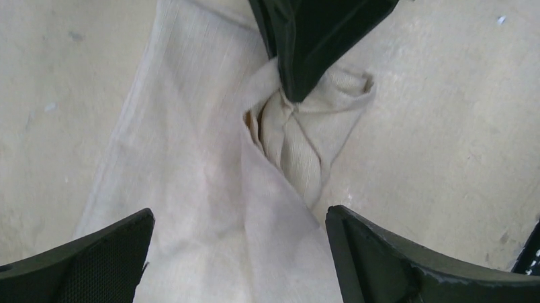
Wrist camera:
<question>Along the approach axis, how far is the cloth at [240, 258] ahead of the jaws? Answer in mm. No need to be exact.</question>
<answer>16</answer>
<question>how far left-right is the cloth at [240, 258] relative to the hand
Answer in mm. No need to be exact. Use signs: + is right.</question>
<answer>-7</answer>
